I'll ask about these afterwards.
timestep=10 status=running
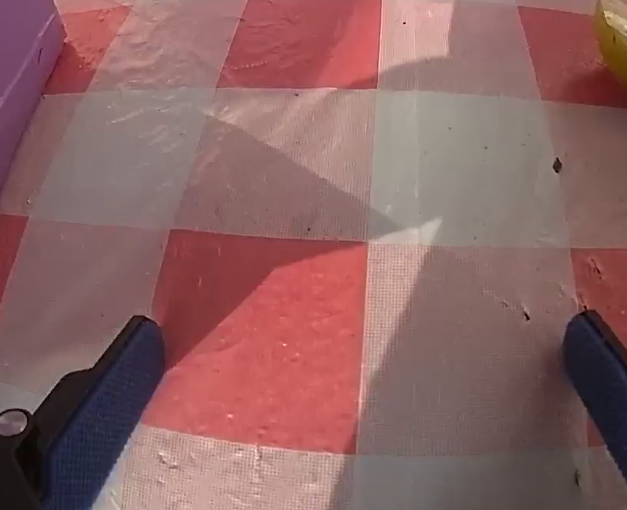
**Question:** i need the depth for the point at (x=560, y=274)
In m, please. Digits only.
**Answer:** 0.118

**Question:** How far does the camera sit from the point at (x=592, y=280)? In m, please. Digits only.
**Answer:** 0.116

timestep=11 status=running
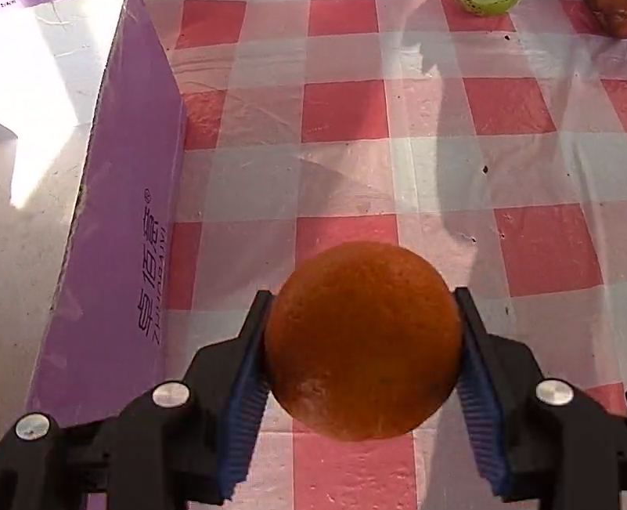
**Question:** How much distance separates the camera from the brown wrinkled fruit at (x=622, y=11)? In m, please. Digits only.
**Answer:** 0.284

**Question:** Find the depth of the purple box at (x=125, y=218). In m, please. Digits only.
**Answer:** 0.194

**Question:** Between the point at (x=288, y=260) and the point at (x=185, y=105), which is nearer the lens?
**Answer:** point at (x=288, y=260)

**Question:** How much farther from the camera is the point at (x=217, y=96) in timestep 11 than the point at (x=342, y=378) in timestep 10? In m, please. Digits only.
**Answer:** 0.216

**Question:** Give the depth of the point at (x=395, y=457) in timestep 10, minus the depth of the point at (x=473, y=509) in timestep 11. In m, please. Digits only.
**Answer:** -0.090

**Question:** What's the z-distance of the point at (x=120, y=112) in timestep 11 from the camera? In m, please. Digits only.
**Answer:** 0.192

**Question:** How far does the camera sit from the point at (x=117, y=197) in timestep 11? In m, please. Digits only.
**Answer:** 0.184

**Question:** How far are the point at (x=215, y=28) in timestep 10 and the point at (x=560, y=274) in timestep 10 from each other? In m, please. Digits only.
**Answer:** 0.153

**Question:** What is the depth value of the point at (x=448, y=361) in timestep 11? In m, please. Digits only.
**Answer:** 0.093

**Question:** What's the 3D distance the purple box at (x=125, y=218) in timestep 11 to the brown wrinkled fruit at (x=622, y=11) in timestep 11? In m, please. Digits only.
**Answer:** 0.373

